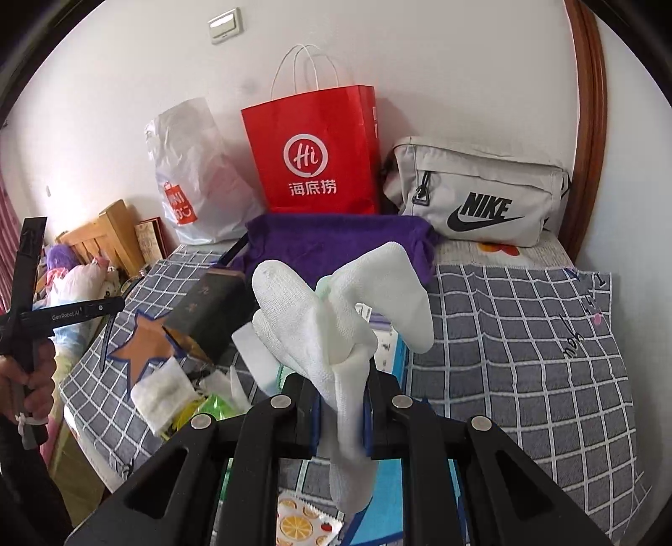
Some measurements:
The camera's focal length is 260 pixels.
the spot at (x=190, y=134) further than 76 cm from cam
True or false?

False.

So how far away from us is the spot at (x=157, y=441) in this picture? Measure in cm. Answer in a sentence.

From the lens, the spot at (x=157, y=441) is about 21 cm away.

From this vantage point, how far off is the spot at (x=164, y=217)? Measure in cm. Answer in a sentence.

The camera is separated from the spot at (x=164, y=217) by 76 cm.

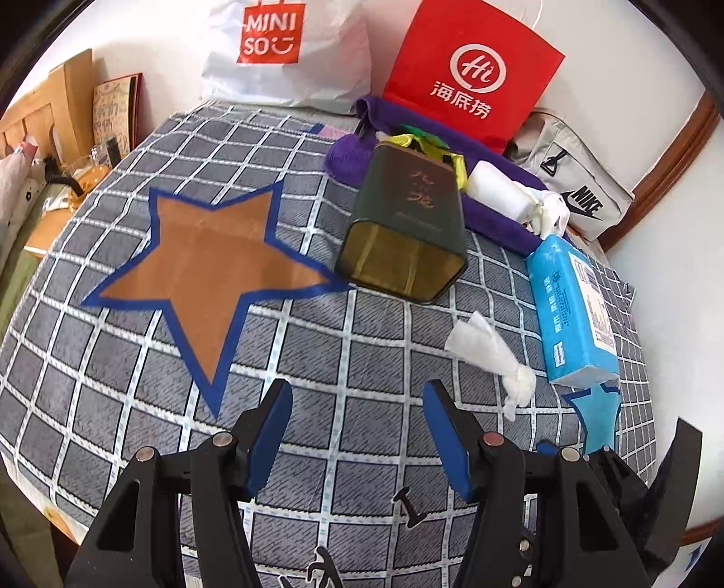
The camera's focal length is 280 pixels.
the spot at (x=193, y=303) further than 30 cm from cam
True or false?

False.

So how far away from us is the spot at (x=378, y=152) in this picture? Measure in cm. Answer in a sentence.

From the lens, the spot at (x=378, y=152) is about 20 cm away.

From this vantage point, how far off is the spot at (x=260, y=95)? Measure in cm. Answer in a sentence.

The camera is separated from the spot at (x=260, y=95) by 28 cm.

